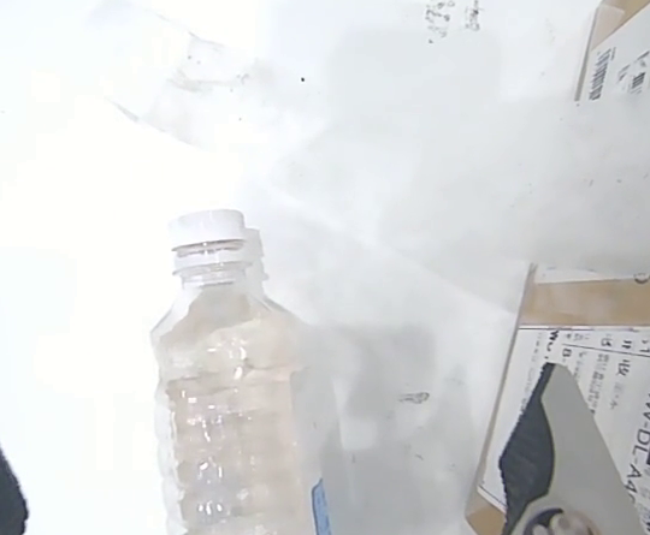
1. Say which is nearer to the lens: the spot at pixel <535, 500> or the spot at pixel <385, 41>.
Options: the spot at pixel <535, 500> | the spot at pixel <385, 41>
the spot at pixel <535, 500>
2. Tell me the distance from the viewpoint to the spot at pixel <639, 82>.
Options: 43.8 centimeters | 86.1 centimeters | 22.3 centimeters
22.3 centimeters
3. What depth would a depth sensor at the camera report for the spot at pixel <503, 257>?
Options: 18.6 centimeters | 26.9 centimeters
26.9 centimeters
4. How much is the distance from the spot at pixel <83, 37> to the spot at pixel <639, 82>?
Options: 10.3 centimeters | 22.3 centimeters | 48.3 centimeters | 104.7 centimeters
22.3 centimeters
5. need distance the spot at pixel <92, 402> to the spot at pixel <535, 500>
Options: 21.1 centimeters | 13.2 centimeters
21.1 centimeters
